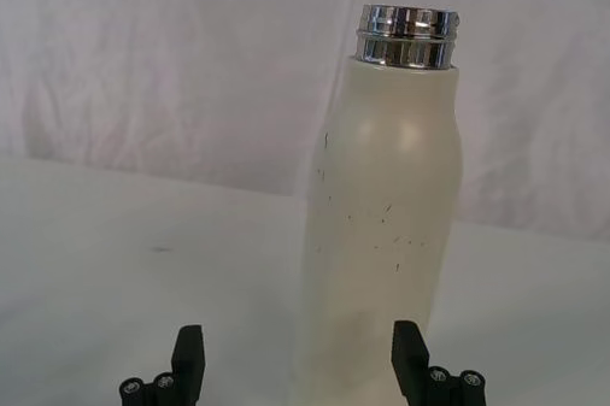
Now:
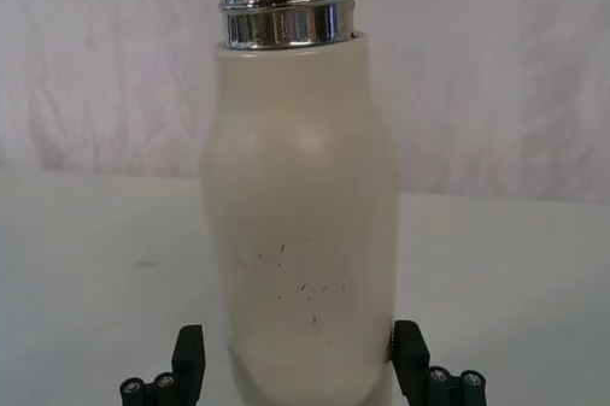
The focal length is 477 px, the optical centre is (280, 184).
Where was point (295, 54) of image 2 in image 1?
[412, 73]
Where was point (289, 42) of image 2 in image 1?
[409, 64]
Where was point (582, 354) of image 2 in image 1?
[538, 342]
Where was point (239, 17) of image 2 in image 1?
[376, 41]
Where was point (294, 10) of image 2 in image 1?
[418, 43]
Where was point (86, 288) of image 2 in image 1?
[103, 267]
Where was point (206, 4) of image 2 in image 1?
[224, 25]
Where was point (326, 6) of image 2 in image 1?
[439, 44]
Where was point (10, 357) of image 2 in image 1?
[42, 319]
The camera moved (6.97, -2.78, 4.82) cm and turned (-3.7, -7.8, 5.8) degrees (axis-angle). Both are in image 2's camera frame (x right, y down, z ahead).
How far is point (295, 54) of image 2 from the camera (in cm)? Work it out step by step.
Same point in image 1: (412, 73)
Lens distortion: small
Corrected for the turn = (412, 73) rotated by (3.7, 7.8, -5.8) degrees = (474, 17)
Disparity in x = 474 - 295 = 179 px
Pixels from centre = 474 - 280 = 194 px
Depth = (focal length * move right - pixels from centre * move ahead) / disparity = (477 * 6.97 - 194 * 4.82) / 179 = (3324.69 - 935.08) / 179 = 2389.61 / 179 = 13.3 cm
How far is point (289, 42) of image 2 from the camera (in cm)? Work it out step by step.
Same point in image 1: (409, 64)
Lens distortion: small
Corrected for the turn = (409, 64) rotated by (3.7, 7.8, -5.8) degrees = (470, 7)
Disparity in x = 470 - 289 = 181 px
Pixels from centre = 470 - 280 = 190 px
Depth = (focal length * move right - pixels from centre * move ahead) / disparity = (477 * 6.97 - 190 * 4.82) / 181 = (3324.69 - 915.8) / 181 = 2408.89 / 181 = 13.3 cm
